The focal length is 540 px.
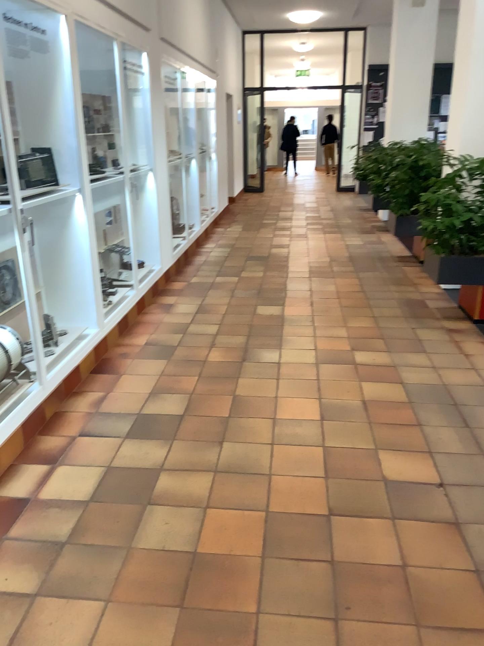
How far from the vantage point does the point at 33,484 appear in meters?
2.39

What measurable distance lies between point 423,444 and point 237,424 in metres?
0.95

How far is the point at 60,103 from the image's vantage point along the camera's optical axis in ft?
10.9

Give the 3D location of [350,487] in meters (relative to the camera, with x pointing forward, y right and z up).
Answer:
(2.34, 0.48, -0.75)

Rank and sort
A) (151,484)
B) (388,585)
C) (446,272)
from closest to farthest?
(388,585) → (151,484) → (446,272)

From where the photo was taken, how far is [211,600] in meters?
1.79

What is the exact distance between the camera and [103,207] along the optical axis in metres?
4.73

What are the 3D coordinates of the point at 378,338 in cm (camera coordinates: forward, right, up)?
(396, 102, -16)

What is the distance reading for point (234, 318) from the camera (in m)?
4.44

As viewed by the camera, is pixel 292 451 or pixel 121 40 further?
pixel 121 40

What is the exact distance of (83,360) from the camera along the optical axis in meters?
3.55

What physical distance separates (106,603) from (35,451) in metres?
1.07

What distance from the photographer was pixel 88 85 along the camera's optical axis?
4.39 metres

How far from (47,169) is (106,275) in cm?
152

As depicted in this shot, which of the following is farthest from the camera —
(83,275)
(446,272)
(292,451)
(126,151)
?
(126,151)

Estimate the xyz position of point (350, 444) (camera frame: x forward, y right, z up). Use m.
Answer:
(2.65, 0.54, -0.63)

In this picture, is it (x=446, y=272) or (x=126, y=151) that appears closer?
(x=446, y=272)

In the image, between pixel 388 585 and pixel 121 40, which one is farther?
pixel 121 40

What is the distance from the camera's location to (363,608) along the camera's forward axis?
1.75 m

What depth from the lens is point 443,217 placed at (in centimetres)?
428

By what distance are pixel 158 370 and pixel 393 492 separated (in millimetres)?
1724

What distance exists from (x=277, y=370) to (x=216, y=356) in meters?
0.47

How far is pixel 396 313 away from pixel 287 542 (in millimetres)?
2830
